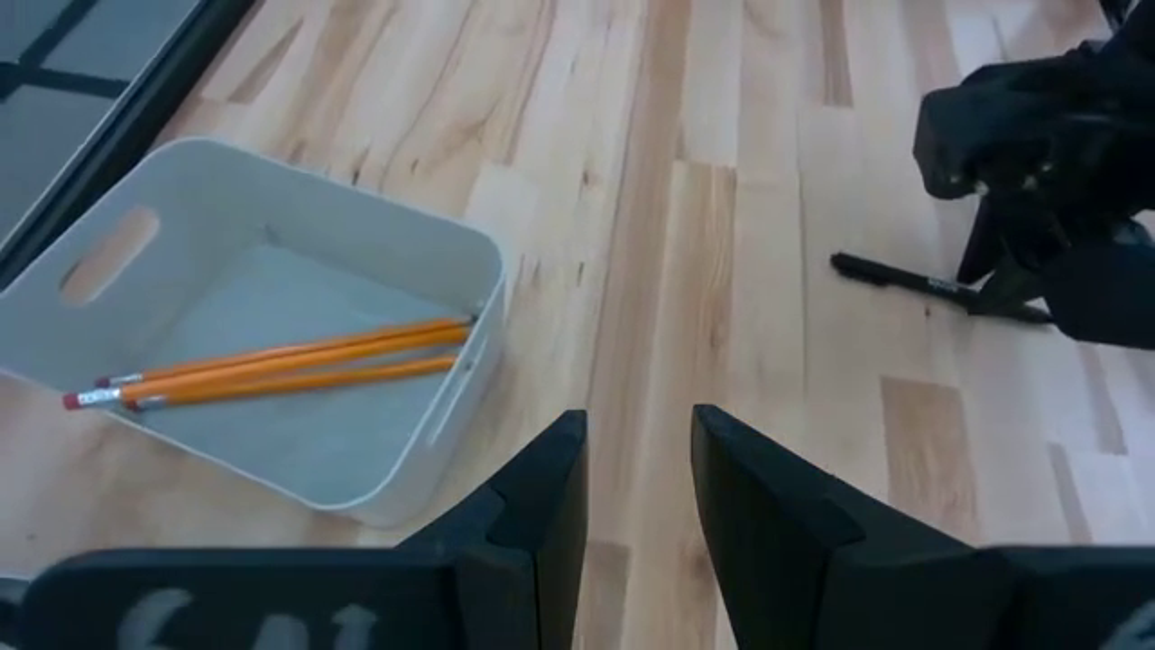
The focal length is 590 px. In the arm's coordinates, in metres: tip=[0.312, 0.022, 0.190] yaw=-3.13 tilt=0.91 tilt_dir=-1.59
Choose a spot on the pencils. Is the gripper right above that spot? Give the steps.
Pencils: pixel (289, 367)
Where the gripper would land: (587, 593)
Error right in the image ≈ -0.148 m
Error up in the image ≈ 0.095 m
Image right, in the arm's axes = (cos(yaw), sin(yaw)) = (cos(-3.13), sin(-3.13)) = (-1.000, -0.012)
Image up, in the arm's axes = (-sin(yaw), cos(yaw)) = (0.012, -1.000)
Move = error right × image right + error up × image up = -0.148 × (-1.000, -0.012) + 0.095 × (0.012, -1.000) = (0.149, -0.093) m
Goal = tip + move = (0.312, 0.022) + (0.149, -0.093) = (0.461, -0.071) m
Length of the move = √(0.149² + (-0.093)²) = 0.176 m
Lined up (within 0.02 m)? 0.176 ≥ 0.02, so no
